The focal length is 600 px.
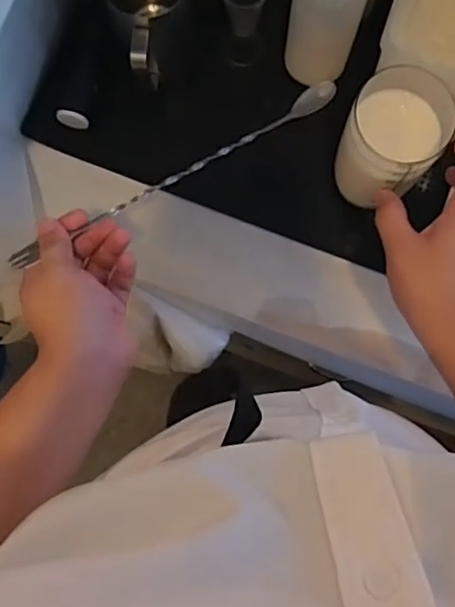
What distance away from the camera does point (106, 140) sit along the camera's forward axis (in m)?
0.636

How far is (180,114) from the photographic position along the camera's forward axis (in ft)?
2.128

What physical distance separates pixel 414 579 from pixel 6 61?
1.895 ft

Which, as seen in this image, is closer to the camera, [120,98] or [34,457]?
[34,457]

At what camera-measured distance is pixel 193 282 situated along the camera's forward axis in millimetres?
641

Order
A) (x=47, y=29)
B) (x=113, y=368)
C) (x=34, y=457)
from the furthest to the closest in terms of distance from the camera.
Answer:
(x=47, y=29) → (x=113, y=368) → (x=34, y=457)

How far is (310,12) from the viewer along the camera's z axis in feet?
1.733

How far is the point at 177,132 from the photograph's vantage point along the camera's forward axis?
2.136 ft

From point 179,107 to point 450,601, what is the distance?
1.859 feet

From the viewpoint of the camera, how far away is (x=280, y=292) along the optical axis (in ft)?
2.065

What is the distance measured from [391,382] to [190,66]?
0.396 meters

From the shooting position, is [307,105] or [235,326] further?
[235,326]

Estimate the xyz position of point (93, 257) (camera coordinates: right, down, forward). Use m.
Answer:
(-0.111, -0.038, 0.505)

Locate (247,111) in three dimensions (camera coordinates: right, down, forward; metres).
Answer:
(0.023, -0.210, 0.659)

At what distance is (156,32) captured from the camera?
2.043 ft

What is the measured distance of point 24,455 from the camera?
391mm

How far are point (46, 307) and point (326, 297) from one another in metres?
0.301

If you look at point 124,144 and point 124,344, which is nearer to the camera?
point 124,344

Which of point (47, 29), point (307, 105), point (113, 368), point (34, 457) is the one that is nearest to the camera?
point (34, 457)

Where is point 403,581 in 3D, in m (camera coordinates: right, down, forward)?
(0.059, 0.093, 0.193)

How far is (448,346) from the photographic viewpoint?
1.402ft

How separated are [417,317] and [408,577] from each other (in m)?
0.274

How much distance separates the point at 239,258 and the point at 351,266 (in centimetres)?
12.0
